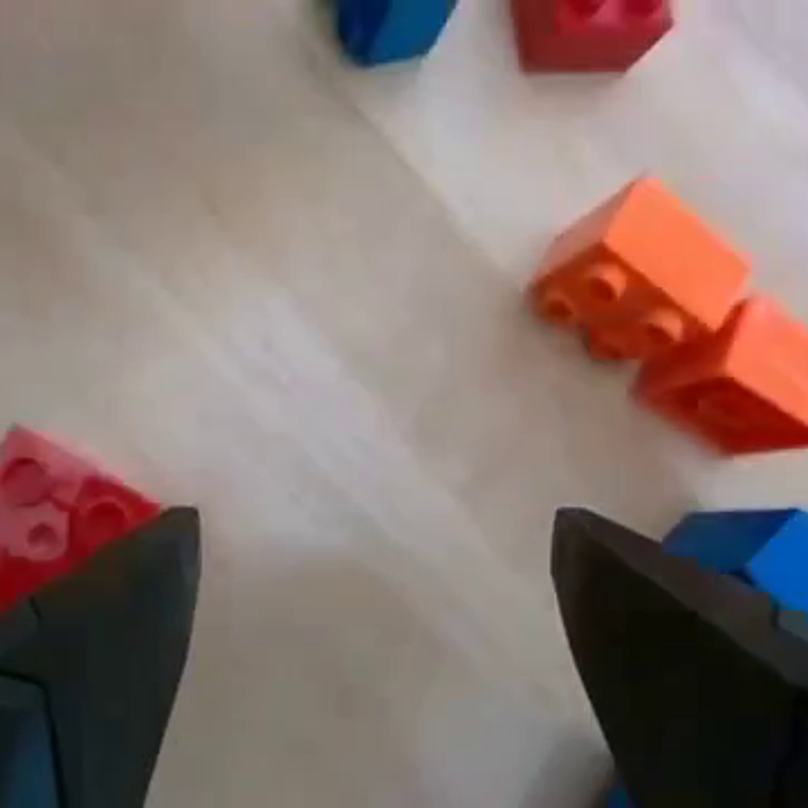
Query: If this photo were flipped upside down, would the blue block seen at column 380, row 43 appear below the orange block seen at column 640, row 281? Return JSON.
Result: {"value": "yes"}
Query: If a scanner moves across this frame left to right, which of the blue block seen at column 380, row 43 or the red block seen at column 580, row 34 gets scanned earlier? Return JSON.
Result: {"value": "the blue block"}
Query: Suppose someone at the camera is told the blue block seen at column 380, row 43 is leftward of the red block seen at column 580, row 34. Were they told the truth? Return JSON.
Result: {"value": "yes"}
